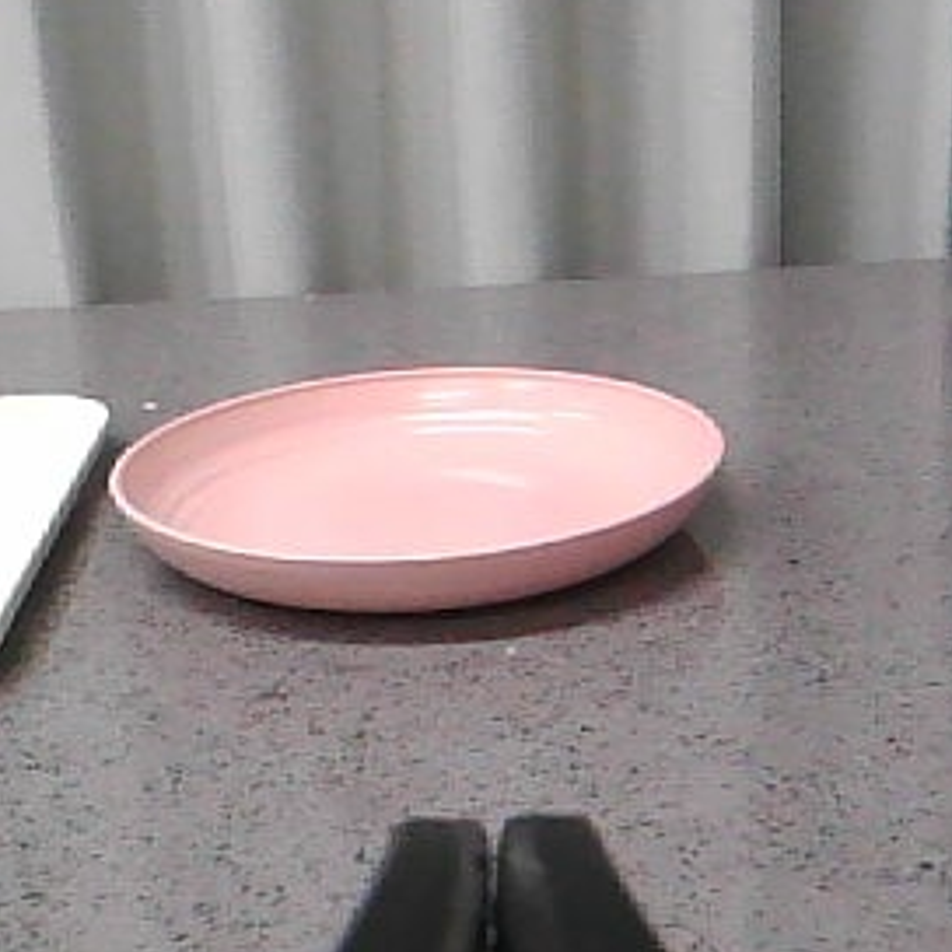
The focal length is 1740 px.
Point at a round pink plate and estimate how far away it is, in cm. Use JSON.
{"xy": [400, 488], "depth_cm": 59.0}
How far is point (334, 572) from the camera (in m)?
0.469
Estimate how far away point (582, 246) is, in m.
0.946
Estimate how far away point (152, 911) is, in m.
0.364
